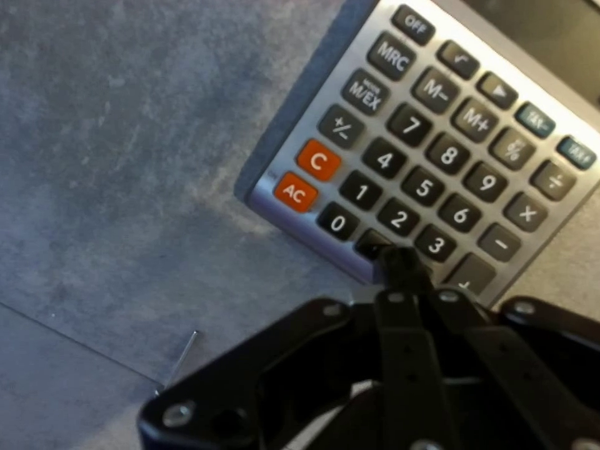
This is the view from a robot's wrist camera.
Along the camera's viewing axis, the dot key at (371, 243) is 0.171 metres out.
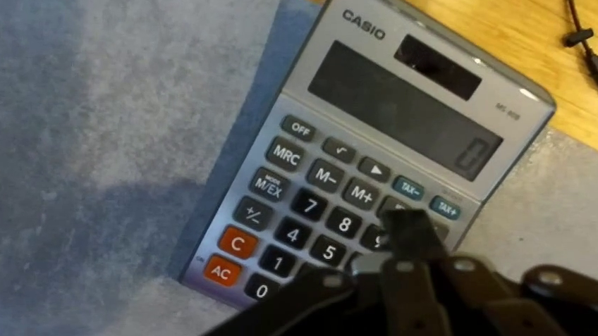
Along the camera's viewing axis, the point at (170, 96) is 0.220 metres out.
